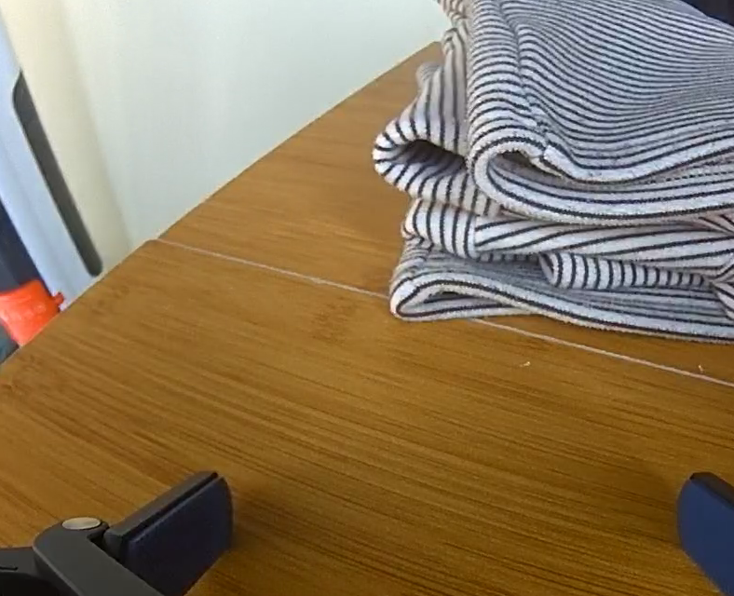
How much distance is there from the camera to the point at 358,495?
16.5cm

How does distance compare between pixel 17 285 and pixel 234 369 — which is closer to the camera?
pixel 234 369

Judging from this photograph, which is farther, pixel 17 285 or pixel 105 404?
pixel 17 285

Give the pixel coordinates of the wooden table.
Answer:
(451, 426)

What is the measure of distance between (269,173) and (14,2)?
63.8cm

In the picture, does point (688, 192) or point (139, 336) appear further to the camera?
point (139, 336)

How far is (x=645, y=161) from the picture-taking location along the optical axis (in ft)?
0.588

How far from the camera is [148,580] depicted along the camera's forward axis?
0.109 meters

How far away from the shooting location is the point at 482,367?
197 millimetres

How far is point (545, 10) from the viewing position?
0.216 metres

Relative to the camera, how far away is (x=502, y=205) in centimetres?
18.3

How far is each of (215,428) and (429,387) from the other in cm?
6.0

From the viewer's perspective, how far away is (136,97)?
2.388 feet

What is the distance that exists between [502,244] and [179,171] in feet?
2.070

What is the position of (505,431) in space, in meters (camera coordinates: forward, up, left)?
(0.177, -0.035, -0.036)

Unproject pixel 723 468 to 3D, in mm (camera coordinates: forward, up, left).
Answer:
(159, -44, -90)

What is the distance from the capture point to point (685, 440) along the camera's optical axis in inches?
6.60

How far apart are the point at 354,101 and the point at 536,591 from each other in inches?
11.12

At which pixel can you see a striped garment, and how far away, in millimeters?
[638,185], 181 millimeters
